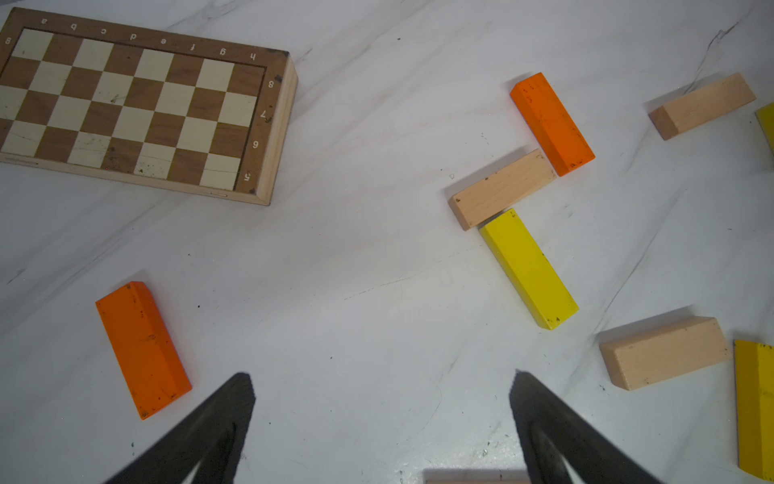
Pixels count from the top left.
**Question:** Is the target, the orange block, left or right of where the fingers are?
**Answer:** left

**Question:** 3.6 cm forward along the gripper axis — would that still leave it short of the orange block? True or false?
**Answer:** true

